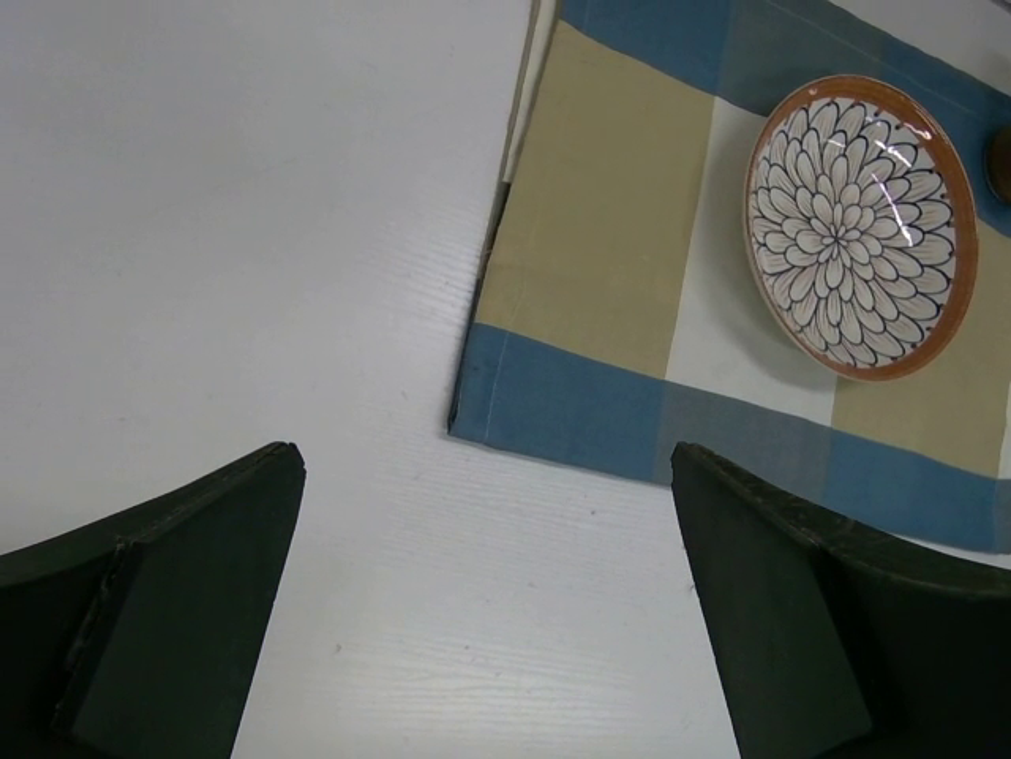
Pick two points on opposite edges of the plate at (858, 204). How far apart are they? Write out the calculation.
Physical span: about 20.5 cm
Edges: (846, 77), (874, 379)
Span in the image = sqrt((874 - 846)^2 + (379 - 77)^2) = 303 px
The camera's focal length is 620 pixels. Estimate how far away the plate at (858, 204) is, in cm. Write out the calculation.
Depth = focal length * physical span / span in the image = 620 * 20.5 / 303 = 41.9 cm
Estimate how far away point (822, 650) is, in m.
0.080
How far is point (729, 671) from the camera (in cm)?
11.4
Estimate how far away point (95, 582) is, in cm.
7.6
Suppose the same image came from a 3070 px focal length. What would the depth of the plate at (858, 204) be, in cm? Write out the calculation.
Depth = focal length * physical span / span in the image = 3070 * 20.5 / 303 = 207.7 cm
